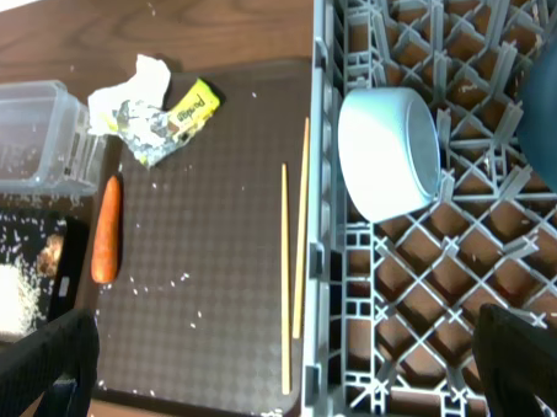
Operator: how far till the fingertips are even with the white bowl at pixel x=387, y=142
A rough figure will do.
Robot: About 21 centimeters along the axis.
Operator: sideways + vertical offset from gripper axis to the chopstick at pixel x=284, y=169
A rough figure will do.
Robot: You'd move 1 centimeter left and 9 centimeters down.
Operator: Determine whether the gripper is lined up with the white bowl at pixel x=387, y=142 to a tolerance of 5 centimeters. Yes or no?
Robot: No.
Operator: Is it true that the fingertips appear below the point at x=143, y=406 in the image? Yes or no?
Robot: No.
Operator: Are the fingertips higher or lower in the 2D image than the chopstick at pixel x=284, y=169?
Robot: The fingertips are lower in the 2D image.
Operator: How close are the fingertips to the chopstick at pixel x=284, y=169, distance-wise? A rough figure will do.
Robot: It's 37 centimeters.
